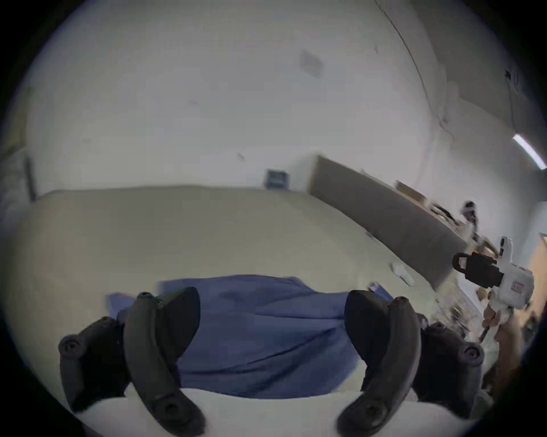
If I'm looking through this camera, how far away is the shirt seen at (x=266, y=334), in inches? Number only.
11.2
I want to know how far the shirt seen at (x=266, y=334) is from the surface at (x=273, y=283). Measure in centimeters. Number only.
14.6
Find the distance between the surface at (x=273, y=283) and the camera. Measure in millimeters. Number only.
411
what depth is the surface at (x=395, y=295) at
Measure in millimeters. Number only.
464
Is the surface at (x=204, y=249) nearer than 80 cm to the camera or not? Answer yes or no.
yes
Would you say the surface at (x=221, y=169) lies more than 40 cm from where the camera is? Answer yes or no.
yes
